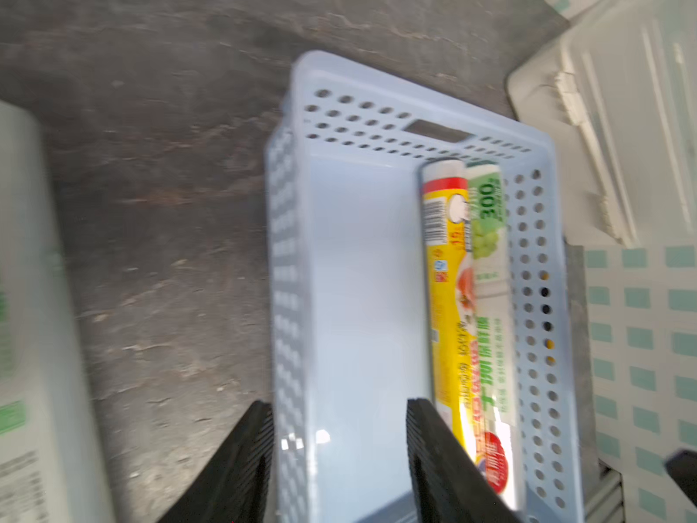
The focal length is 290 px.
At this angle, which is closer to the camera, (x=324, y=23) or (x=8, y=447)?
(x=8, y=447)

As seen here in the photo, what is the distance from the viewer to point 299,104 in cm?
13.7

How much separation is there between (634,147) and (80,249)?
51.5 cm

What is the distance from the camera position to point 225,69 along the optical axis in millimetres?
197

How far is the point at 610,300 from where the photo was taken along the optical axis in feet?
1.720

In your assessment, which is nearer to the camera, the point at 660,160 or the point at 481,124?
the point at 481,124

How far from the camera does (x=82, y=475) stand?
135 mm

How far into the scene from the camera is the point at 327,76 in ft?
0.477

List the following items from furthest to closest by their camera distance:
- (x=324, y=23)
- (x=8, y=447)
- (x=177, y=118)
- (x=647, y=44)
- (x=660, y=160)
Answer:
1. (x=660, y=160)
2. (x=647, y=44)
3. (x=324, y=23)
4. (x=177, y=118)
5. (x=8, y=447)

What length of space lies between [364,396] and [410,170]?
0.196 metres

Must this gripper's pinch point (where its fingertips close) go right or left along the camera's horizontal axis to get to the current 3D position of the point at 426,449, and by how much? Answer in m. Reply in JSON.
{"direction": "right", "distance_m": 0.024}

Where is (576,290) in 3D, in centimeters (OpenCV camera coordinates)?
(35.3, 4.1, 47.5)

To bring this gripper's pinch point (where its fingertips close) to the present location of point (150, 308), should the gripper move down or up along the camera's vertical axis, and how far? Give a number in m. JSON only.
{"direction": "up", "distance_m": 0.023}

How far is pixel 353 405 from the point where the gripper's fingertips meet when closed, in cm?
15.7

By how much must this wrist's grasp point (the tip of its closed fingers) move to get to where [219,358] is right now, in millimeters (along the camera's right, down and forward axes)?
(-80, 11, 92)

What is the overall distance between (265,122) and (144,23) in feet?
0.284

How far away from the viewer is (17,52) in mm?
140

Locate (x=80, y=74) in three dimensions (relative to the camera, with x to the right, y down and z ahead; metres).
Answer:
(-0.151, -0.098, 0.154)

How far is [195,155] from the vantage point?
0.184 metres

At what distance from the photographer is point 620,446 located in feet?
1.695

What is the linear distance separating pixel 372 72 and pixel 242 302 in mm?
155

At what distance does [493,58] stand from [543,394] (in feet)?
1.219

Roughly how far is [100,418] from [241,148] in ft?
0.566

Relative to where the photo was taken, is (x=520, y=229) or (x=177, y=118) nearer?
(x=177, y=118)

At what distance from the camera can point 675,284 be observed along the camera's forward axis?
0.463 m

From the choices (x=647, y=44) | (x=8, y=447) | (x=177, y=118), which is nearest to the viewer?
(x=8, y=447)

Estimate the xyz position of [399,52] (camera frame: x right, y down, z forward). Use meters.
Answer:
(0.049, -0.194, 0.288)
